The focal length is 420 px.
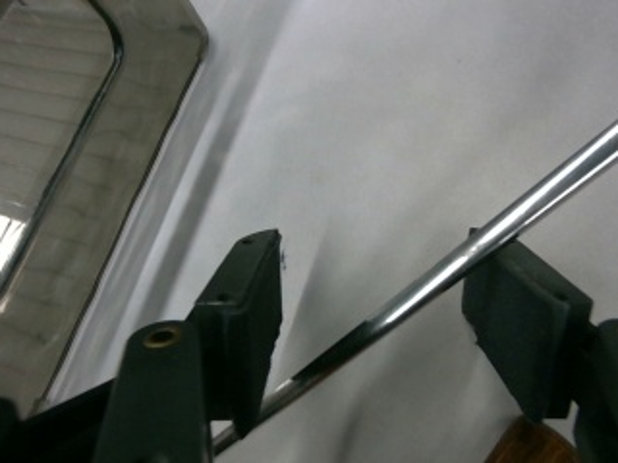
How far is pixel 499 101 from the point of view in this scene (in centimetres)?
12.3

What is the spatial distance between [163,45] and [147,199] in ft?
0.16

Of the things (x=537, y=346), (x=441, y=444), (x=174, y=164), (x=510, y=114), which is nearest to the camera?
(x=537, y=346)

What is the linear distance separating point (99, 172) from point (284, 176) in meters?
0.05

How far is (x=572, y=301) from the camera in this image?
5.9 centimetres

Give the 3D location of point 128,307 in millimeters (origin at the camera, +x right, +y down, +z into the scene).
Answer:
(-55, 23, 132)

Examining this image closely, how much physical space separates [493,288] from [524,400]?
0.067ft

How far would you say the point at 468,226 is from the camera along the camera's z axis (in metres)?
0.11

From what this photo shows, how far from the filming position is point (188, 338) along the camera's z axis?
0.06 metres

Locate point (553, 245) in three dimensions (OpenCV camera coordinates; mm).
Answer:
(64, 4, 105)

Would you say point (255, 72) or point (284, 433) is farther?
point (255, 72)

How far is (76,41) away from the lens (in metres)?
0.11

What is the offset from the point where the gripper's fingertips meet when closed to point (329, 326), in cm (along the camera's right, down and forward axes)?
(-1.3, 1.9, 0.2)

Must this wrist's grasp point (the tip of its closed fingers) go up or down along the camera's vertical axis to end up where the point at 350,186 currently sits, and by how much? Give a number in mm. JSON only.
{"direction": "up", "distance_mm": 20}

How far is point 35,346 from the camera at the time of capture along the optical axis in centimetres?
11.9

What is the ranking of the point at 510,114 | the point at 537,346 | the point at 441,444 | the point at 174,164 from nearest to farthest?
the point at 537,346
the point at 441,444
the point at 510,114
the point at 174,164

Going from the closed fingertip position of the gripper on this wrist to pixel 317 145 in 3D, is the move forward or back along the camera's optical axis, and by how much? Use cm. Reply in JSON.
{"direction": "forward", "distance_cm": 2.2}

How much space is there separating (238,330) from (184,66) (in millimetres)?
113

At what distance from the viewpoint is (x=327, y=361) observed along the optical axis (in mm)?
90

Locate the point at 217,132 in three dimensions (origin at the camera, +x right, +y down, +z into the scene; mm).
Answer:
(-31, -34, 145)

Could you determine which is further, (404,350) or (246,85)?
(246,85)

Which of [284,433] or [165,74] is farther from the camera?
[165,74]

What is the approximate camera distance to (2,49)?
95mm

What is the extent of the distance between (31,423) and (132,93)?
99 mm

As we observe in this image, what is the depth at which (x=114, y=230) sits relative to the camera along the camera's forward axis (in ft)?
0.45

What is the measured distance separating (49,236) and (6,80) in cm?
3.9

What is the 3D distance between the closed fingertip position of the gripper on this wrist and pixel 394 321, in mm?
29
